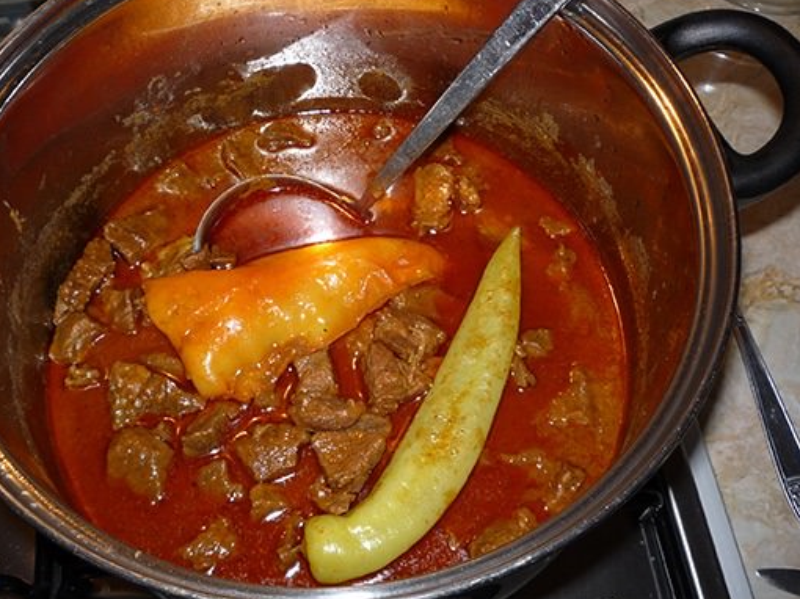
Prompt: Need depth of the yellow chili pepper near 430,436 from the camera. Use centimeters. Answer in JSON.
Response: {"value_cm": 54.5}

Prompt: Find the distance between the yellow chili pepper near 430,436 and the cooked beef cube near 146,394. Use centimeters. Answer in JSON.
Response: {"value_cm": 11.8}

Prompt: distance from camera to the stew in pot near 320,358 (centimeters)? Answer in JSON.
Response: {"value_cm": 57.6}

Prompt: How far from the camera would you say the cooked beef cube near 146,394 is (centimeters)? Answer in JSON.
Response: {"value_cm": 57.7}

Prompt: Work out how far pixel 294,350 is from the camera's viewpoint. Use centimeters. Answer in JSON.
Response: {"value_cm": 57.8}

Prompt: Which has more distance from the camera: pixel 113,502 or pixel 755,119? Answer in JSON.
Response: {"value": "pixel 755,119"}

Prompt: Q: distance between pixel 549,87 and pixel 113,502 (centimeters)? Answer in JSON.
Response: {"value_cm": 25.1}

Prompt: 150 cm — is pixel 549,87 closer than that to the camera? Answer in JSON.
Response: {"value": true}

